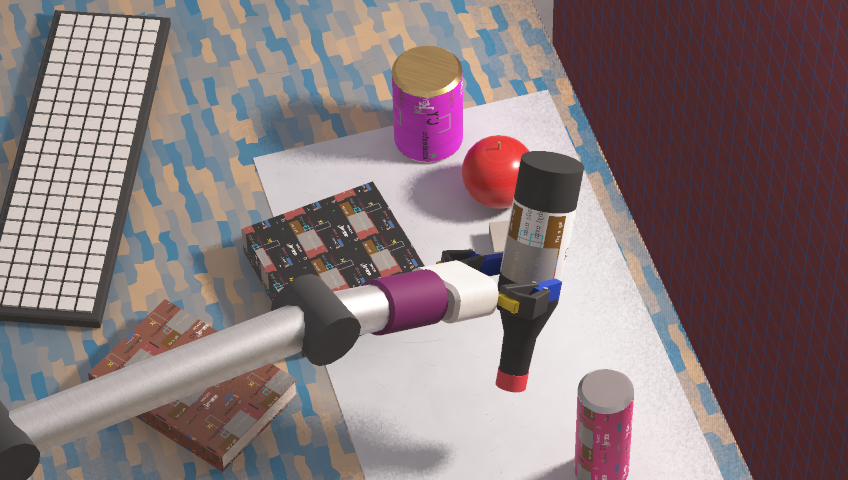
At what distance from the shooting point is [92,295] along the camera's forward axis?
2.88 metres

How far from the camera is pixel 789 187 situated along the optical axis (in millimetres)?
3204

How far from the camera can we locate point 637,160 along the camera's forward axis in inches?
150.77

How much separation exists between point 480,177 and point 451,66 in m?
0.12

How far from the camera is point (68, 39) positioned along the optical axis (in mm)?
3113

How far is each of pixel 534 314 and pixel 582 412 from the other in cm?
11.2

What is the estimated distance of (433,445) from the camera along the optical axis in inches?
109.05

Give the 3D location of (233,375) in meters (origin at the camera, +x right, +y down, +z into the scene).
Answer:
(-0.165, 0.117, 2.439)

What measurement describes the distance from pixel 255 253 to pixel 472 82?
0.35 m

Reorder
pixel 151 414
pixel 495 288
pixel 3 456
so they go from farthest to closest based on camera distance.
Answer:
pixel 151 414, pixel 495 288, pixel 3 456

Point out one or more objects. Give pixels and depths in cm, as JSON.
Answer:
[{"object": "can", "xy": [427, 103], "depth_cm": 293.3}, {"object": "keyboard", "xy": [77, 166], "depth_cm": 299.2}]

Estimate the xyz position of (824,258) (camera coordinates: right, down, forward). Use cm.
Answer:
(44.6, 2.1, 314.1)

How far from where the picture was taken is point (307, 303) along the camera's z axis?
2471mm

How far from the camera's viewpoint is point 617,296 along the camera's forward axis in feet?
9.47

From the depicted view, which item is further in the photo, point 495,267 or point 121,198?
point 121,198

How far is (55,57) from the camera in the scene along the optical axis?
3.10 meters

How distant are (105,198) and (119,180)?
2.7 centimetres

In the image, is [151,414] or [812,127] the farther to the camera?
[812,127]
